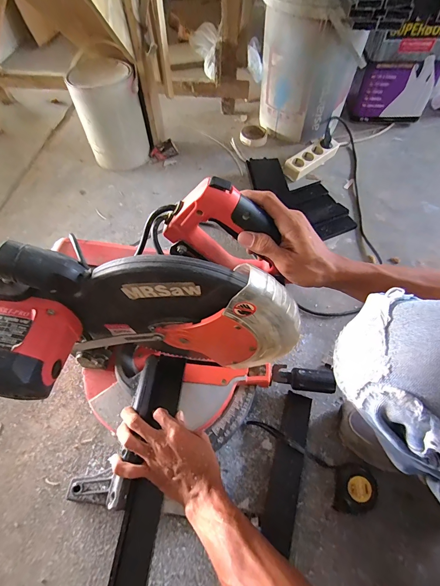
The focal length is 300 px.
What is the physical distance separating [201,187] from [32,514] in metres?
0.555

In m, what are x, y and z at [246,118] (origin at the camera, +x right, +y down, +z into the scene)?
(0.095, -0.631, 1.084)

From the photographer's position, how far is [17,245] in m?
0.323

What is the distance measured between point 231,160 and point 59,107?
27.05 inches

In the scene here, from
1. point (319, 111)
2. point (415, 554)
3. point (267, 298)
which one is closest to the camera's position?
point (267, 298)

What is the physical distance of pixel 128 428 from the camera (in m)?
0.403

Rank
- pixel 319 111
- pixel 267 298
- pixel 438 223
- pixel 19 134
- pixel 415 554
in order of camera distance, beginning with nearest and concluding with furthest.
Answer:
pixel 267 298
pixel 415 554
pixel 438 223
pixel 319 111
pixel 19 134

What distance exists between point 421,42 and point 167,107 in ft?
2.543

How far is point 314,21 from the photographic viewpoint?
72.2cm

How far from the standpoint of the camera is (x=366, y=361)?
222 mm

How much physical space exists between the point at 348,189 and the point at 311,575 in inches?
33.81

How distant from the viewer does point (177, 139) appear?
97.5 centimetres

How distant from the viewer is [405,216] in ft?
2.648

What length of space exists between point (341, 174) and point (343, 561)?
0.886m

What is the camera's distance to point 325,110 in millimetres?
910

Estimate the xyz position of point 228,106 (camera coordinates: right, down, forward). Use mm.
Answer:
(29, -665, 1073)

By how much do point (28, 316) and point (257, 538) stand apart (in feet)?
1.150

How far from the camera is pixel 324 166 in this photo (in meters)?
0.899

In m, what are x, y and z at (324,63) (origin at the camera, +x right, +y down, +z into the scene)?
(0.276, -0.604, 0.790)

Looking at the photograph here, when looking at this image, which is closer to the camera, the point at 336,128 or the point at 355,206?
the point at 355,206

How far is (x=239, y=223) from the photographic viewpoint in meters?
0.352

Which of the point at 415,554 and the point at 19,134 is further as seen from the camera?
the point at 19,134

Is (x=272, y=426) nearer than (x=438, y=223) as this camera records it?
Yes
